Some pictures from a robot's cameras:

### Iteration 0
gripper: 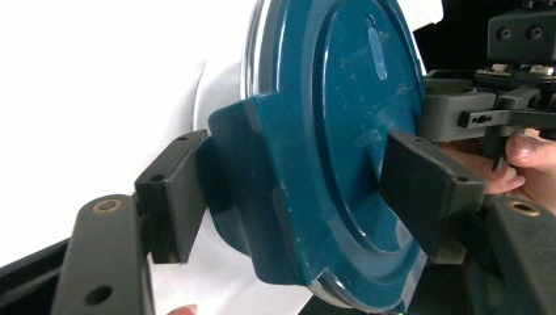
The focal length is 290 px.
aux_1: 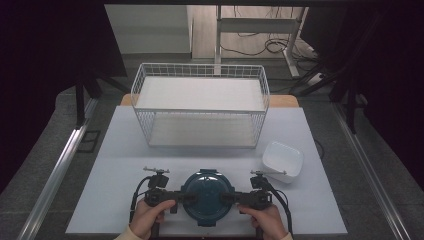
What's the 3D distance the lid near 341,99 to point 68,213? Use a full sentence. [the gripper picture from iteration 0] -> In the real scene, the lid near 341,99 and point 68,213 are separated by 0.102 m, point to point.

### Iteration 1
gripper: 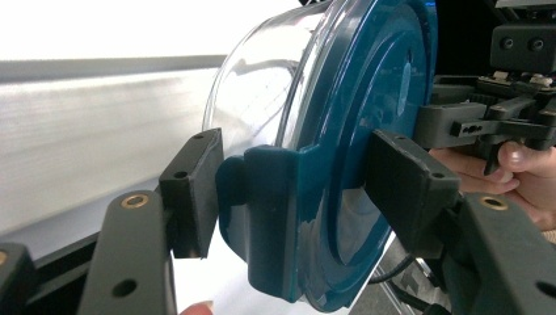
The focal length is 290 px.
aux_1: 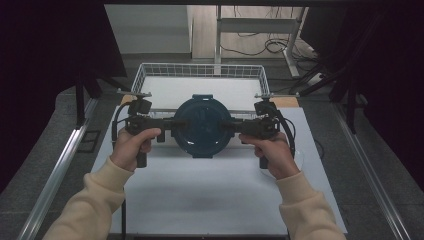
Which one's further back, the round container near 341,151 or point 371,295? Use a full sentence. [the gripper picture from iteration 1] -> Of the round container near 341,151 and point 371,295, the one with the larger depth is point 371,295.
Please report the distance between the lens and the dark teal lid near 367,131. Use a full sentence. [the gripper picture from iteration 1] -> Measured from the camera, the dark teal lid near 367,131 is 0.104 m away.
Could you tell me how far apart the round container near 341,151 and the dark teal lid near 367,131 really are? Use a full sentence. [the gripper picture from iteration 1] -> The 3D distance between the round container near 341,151 and the dark teal lid near 367,131 comes to 0.017 m.
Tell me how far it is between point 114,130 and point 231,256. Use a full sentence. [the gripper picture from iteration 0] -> The straight-line distance between point 114,130 and point 231,256 is 0.079 m.
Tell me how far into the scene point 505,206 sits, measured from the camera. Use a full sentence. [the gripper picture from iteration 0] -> From the lens, point 505,206 is about 0.067 m away.
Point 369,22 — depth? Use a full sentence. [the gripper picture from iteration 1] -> In camera coordinates, point 369,22 has a depth of 0.087 m.
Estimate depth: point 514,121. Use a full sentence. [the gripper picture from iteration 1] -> Point 514,121 lies at roughly 0.163 m from the camera.
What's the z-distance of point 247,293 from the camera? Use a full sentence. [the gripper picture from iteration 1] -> Point 247,293 has a depth from the camera of 0.336 m.
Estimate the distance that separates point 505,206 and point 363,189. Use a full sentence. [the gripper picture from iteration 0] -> Going straight from point 505,206 to point 363,189 covers 0.042 m.
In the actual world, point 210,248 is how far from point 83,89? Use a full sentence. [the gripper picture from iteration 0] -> As the crow flies, point 210,248 to point 83,89 is 0.086 m.
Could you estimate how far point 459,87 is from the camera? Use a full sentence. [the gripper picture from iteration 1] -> Point 459,87 lies at roughly 0.217 m from the camera.
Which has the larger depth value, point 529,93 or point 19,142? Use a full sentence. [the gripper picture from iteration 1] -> Of point 529,93 and point 19,142, the camera is farther from point 19,142.
